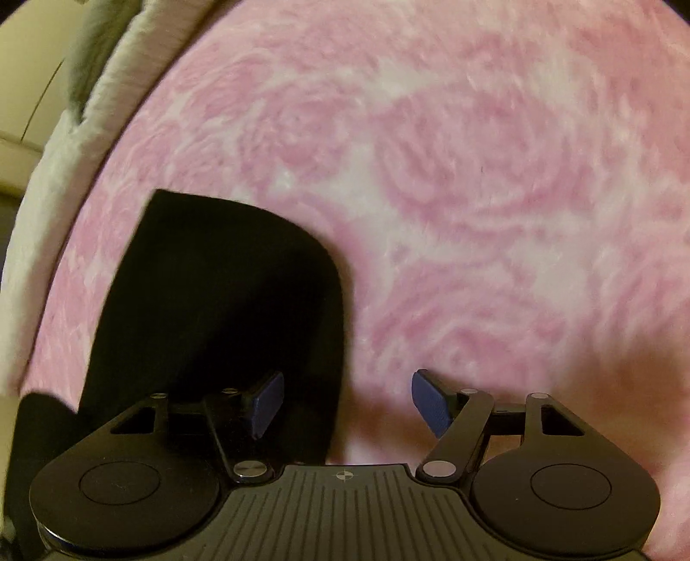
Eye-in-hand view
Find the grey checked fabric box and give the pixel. no grey checked fabric box visible
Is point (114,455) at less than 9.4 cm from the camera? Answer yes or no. yes
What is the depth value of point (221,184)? 25.0 cm
